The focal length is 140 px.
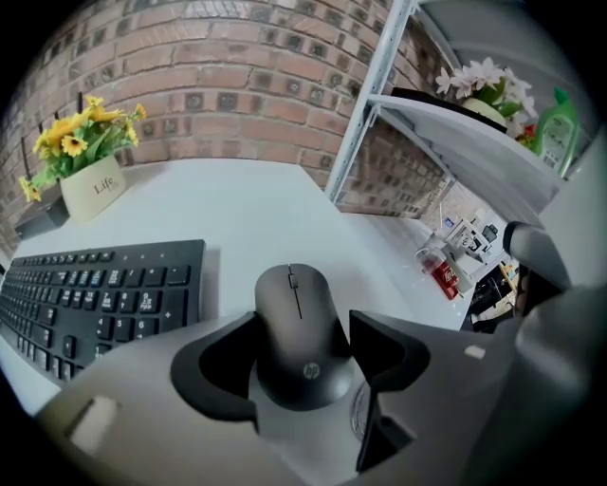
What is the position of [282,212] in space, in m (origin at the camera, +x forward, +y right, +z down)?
(0.214, -0.033, -0.046)

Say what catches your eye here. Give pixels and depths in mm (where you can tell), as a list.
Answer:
- black keyboard [89, 294]
- black HP mouse [294, 294]: 108 mm

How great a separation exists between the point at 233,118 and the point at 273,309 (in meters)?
0.414

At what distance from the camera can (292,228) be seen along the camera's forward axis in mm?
195

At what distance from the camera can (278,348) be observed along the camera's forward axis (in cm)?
8.8

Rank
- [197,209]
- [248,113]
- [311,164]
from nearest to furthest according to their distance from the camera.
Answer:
[197,209]
[248,113]
[311,164]

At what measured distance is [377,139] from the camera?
1.337 ft

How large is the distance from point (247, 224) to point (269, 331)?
0.428 feet

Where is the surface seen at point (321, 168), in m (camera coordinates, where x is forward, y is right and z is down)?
(0.444, 0.062, -0.247)

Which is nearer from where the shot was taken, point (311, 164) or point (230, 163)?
point (230, 163)

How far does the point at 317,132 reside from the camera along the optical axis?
0.351m

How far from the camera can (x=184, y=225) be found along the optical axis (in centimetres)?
14.7

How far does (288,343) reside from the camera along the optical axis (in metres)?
0.089

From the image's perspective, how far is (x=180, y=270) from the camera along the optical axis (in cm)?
8.3

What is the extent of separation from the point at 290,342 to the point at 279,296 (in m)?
0.035

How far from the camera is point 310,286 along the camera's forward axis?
114 mm

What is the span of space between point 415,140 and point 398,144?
0.071 m

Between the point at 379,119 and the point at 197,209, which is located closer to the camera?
the point at 197,209
